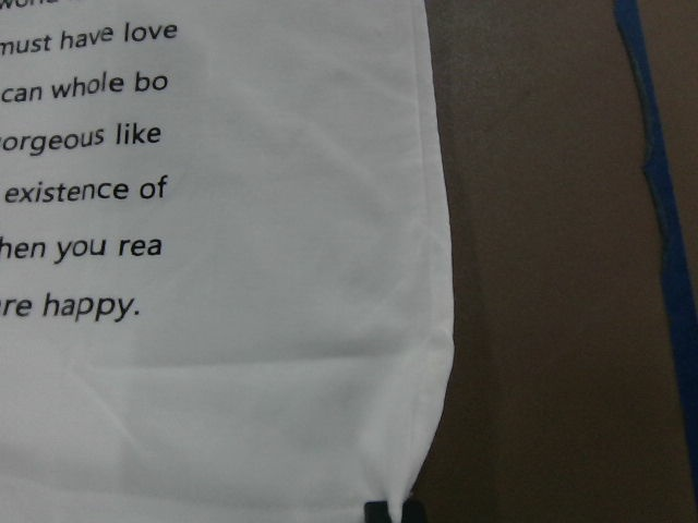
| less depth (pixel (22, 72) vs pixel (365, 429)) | pixel (365, 429) |
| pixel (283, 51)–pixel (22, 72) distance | 110 millimeters |
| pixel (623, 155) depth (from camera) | 189 millimeters |
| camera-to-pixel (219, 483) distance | 165 millimeters |
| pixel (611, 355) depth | 170 millimeters |
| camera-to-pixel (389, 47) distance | 203 millimeters |
